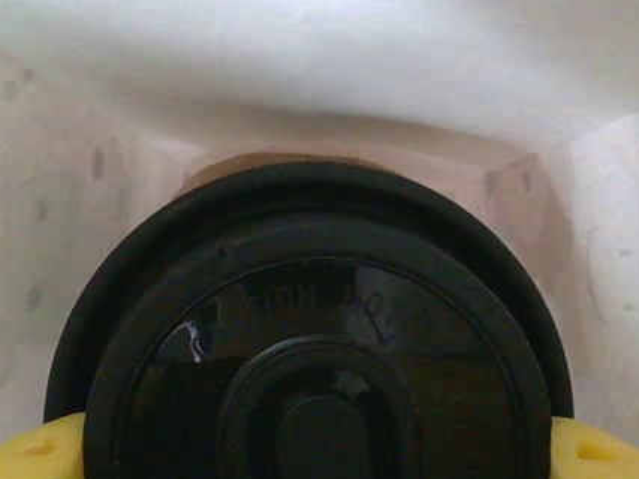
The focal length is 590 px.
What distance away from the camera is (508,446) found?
78mm

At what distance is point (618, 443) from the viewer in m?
0.080

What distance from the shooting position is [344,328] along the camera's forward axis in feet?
0.257

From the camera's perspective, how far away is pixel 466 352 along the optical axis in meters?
0.080

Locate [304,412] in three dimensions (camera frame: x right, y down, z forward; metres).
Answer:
(-0.002, 0.022, 0.076)

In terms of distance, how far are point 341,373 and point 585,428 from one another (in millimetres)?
37

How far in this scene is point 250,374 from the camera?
7.6 centimetres

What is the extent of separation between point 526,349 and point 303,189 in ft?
0.126

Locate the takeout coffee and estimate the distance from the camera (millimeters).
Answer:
(313, 389), 77 millimeters

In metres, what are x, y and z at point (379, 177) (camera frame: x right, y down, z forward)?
(0.009, -0.009, 0.088)

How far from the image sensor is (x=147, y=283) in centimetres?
9.0

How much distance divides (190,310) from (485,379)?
4.1cm

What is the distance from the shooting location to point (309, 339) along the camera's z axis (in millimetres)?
77

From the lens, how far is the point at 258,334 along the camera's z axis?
0.078 metres

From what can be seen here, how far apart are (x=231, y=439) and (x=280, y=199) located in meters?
0.034
